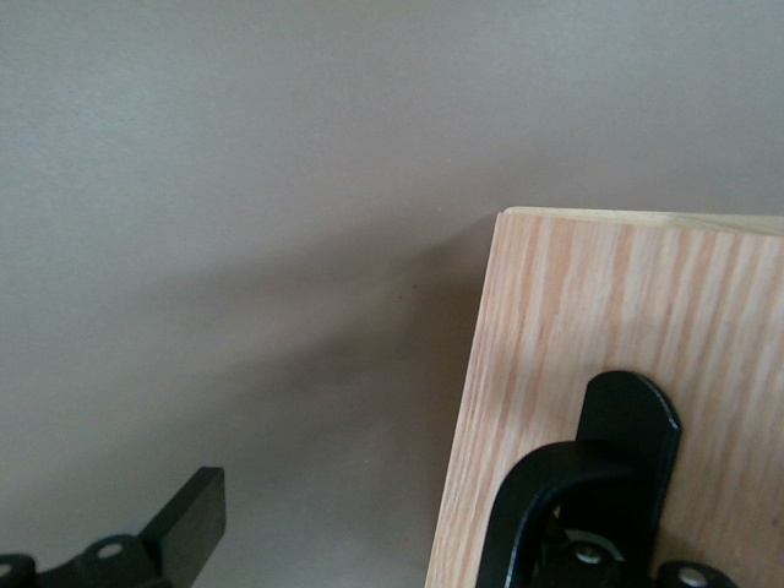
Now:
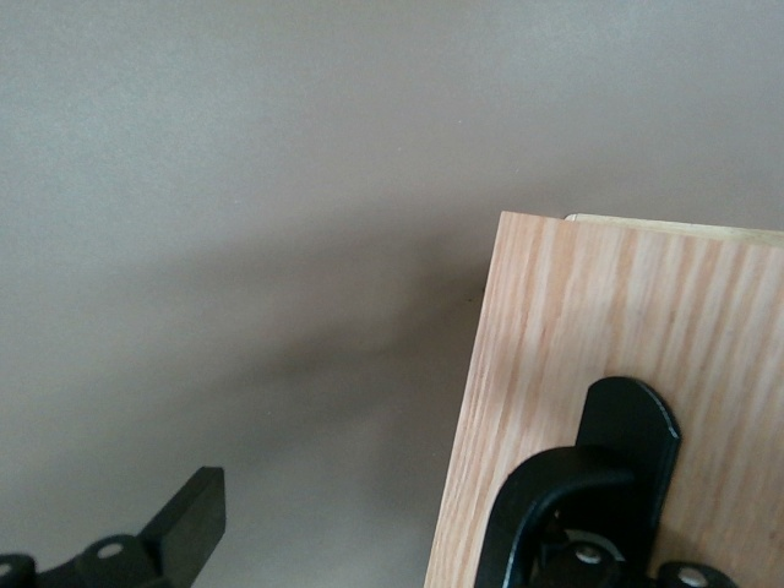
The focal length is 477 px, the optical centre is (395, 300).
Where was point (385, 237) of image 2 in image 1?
[303, 228]
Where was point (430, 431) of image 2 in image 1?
[361, 438]
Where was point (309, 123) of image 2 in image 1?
[214, 105]
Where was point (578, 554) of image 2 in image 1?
on the gripper
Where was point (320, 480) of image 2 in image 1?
[238, 489]
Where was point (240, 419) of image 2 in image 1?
[145, 422]
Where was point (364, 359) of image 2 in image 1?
[284, 359]
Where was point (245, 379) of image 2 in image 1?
[150, 378]
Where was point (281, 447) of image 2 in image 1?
[193, 453]
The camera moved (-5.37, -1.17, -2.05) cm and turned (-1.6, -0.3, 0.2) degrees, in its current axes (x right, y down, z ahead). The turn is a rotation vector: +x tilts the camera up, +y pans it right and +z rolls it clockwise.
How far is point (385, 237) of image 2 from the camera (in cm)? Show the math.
In image 1: (303, 228)
Lens distortion: small
With the camera's turn undone = (303, 228) rotated by (1.6, 0.3, -0.2) degrees = (305, 215)
Parallax in x = 305 - 385 = -80 px
Pixels from centre = 305 - 395 = -90 px
Depth = (focal length * move right - pixels from centre * move ahead) / parallax = (477 * (-5.37) - (-90) * (-2.05)) / (-80) = (-2561.49 - 184.5) / (-80) = -2745.99 / (-80) = 34.3 cm
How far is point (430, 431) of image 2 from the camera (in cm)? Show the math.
In image 1: (361, 438)
Lens distortion: small
With the camera's turn undone = (361, 438) rotated by (1.6, 0.3, -0.2) degrees = (364, 424)
Parallax in x = 364 - 430 = -66 px
Pixels from centre = 364 - 395 = -31 px
Depth = (focal length * move right - pixels from centre * move ahead) / parallax = (477 * (-5.37) - (-31) * (-2.05)) / (-66) = (-2561.49 - 63.55) / (-66) = -2625.04 / (-66) = 39.8 cm
